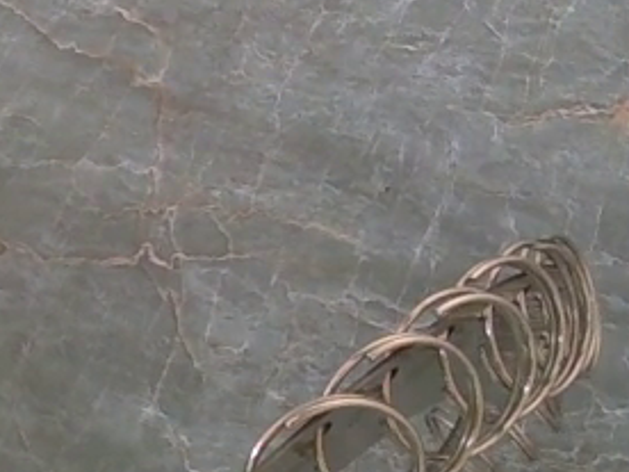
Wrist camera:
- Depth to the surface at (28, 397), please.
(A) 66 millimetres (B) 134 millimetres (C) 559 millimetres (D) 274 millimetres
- (D)
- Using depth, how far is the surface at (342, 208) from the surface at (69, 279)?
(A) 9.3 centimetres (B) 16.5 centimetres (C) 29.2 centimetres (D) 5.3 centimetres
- (A)
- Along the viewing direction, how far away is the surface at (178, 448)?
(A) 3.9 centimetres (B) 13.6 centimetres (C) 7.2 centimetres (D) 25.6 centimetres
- (D)
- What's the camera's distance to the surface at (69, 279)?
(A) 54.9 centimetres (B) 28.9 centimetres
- (B)
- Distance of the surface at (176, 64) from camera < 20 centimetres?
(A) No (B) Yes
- (A)
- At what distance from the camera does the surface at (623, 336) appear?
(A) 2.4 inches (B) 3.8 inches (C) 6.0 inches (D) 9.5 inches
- (D)
